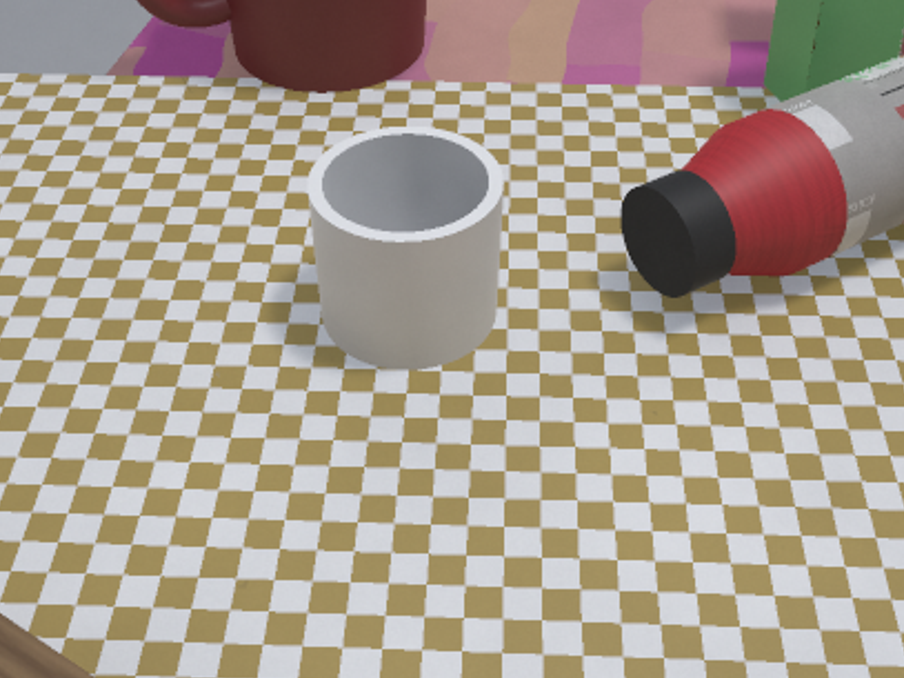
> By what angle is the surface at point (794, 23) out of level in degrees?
90
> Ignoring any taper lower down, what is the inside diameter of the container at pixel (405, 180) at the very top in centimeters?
4.1
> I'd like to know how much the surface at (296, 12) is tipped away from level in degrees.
87
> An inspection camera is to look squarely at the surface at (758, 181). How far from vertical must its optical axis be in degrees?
36
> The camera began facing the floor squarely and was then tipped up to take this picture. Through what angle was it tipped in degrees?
47
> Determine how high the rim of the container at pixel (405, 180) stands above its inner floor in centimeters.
3.6
